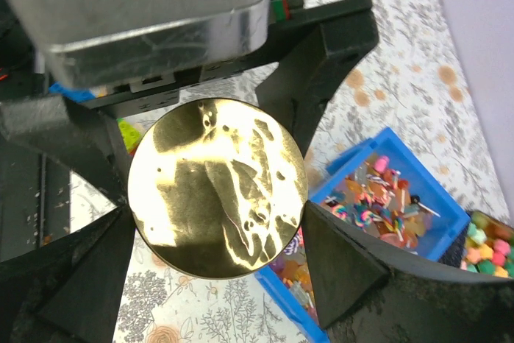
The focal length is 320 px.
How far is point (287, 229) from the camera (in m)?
0.14
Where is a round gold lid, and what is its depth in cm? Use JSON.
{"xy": [218, 191], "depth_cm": 14.2}
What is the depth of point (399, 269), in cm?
7.1
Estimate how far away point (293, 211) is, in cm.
14.3
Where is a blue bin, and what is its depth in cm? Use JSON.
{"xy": [387, 146], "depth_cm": 40.5}
